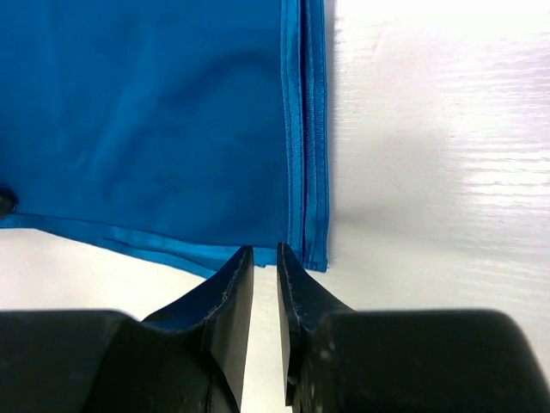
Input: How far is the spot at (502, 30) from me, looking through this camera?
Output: Approximately 0.112 meters.
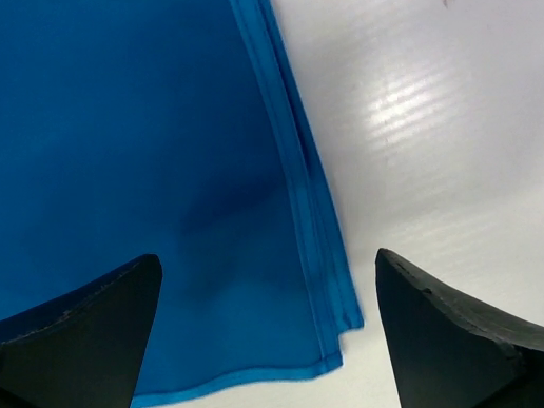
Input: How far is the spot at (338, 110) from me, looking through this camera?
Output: Approximately 0.148 meters.
